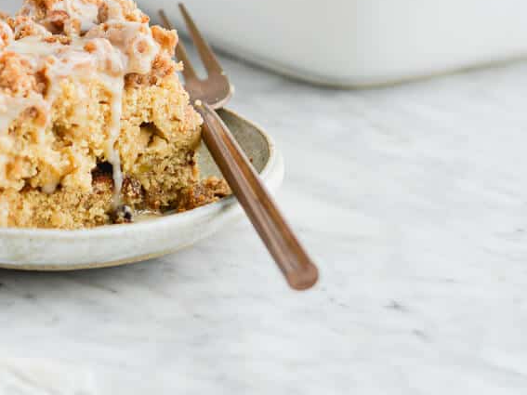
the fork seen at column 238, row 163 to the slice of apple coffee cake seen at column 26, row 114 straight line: 6.3 cm
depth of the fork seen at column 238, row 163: 65.2 cm
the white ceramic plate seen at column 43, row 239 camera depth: 62.9 cm
